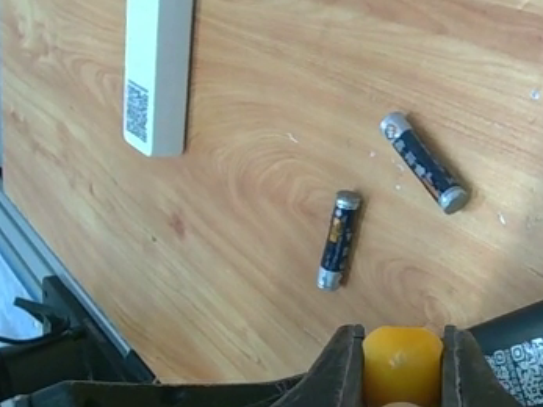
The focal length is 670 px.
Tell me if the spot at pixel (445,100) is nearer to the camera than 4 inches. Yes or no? No.
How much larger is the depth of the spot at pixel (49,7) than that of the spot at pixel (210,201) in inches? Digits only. 6.7
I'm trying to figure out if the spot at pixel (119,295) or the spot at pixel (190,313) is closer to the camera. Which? spot at pixel (190,313)
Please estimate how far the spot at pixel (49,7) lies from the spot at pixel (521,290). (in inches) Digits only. 17.4
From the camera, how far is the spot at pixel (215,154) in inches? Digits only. 14.1
